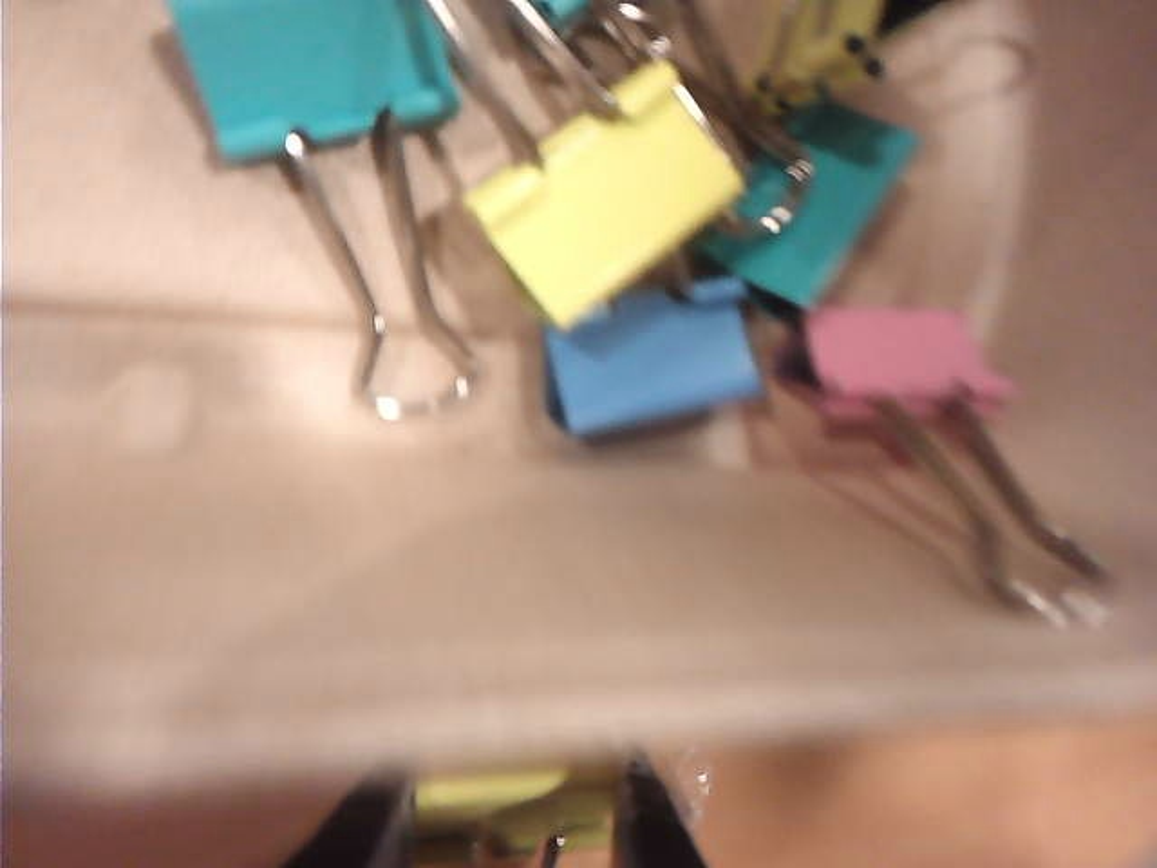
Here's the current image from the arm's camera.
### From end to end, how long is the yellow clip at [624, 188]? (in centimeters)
Roughly 2.7 cm

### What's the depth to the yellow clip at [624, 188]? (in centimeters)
Roughly 8.9 cm

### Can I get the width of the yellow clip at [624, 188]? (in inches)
Roughly 0.7 in

